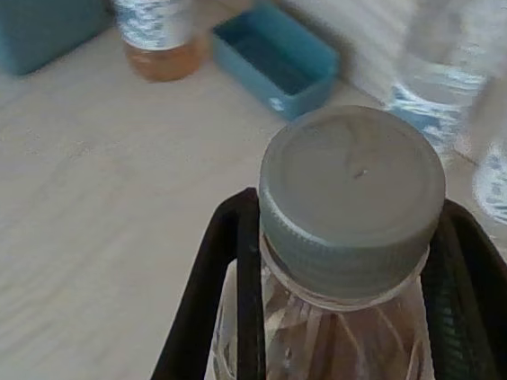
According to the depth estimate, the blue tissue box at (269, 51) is 20.9 in from the camera.
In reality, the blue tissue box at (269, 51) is 2.9 in wide.
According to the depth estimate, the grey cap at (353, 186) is 4.3 in from the camera.
